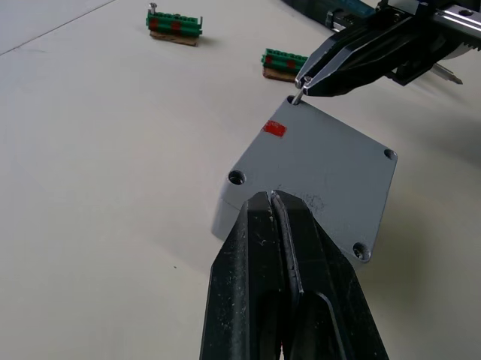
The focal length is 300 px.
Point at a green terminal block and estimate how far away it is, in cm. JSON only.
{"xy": [282, 61], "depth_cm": 26.2}
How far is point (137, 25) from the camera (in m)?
0.26
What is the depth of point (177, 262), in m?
0.16
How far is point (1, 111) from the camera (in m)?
0.18
